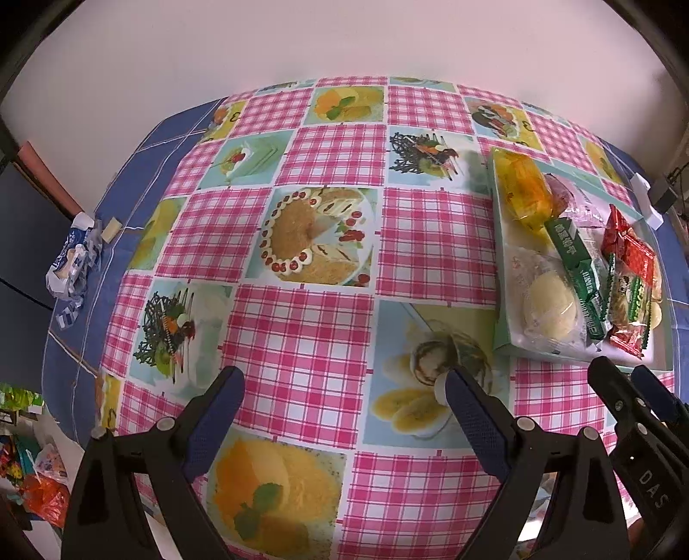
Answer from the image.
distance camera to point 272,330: 215 millimeters
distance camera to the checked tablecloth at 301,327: 213 millimeters
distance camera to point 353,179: 269 millimeters
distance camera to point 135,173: 366 millimeters
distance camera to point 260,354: 208 millimeters
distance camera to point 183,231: 273 millimeters
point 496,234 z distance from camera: 214 millimeters
